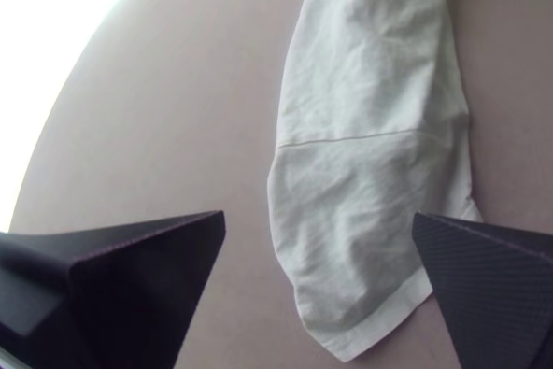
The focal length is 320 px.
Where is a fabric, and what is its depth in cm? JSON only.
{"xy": [373, 163], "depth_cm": 20.6}
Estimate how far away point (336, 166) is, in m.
0.215
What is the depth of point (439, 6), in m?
0.267
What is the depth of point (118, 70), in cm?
36.3
